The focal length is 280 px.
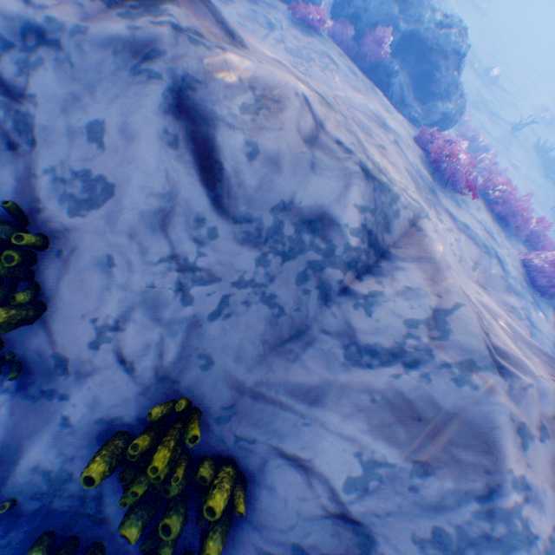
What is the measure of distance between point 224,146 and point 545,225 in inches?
408

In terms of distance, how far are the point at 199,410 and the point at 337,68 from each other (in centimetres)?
830

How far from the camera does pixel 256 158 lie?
2.60 metres

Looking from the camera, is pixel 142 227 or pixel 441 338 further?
pixel 441 338

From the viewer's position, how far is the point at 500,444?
7.73ft

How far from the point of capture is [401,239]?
327 centimetres

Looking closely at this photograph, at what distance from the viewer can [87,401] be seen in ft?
8.88

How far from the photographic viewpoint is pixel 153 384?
2701 millimetres

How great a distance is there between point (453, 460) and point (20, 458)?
13.3ft

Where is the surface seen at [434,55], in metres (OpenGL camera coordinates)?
(5.10, 7.25, -9.05)

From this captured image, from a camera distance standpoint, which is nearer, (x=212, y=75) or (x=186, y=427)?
(x=186, y=427)

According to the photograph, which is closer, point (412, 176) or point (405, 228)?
point (405, 228)

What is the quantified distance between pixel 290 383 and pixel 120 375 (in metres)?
1.66

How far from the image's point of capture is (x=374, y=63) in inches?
332

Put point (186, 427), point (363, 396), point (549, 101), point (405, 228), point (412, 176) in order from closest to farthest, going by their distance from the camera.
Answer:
1. point (186, 427)
2. point (363, 396)
3. point (405, 228)
4. point (412, 176)
5. point (549, 101)

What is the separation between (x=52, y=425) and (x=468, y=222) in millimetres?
8339

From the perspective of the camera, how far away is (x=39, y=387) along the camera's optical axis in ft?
9.30

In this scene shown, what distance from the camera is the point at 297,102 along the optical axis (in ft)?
9.21

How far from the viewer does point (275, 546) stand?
2.47 m

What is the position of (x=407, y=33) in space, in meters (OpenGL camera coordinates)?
(4.15, 7.82, -8.89)

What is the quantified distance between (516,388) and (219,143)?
3.52 meters

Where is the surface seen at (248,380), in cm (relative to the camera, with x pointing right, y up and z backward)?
(-28, -99, -268)

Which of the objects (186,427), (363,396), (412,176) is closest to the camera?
(186,427)
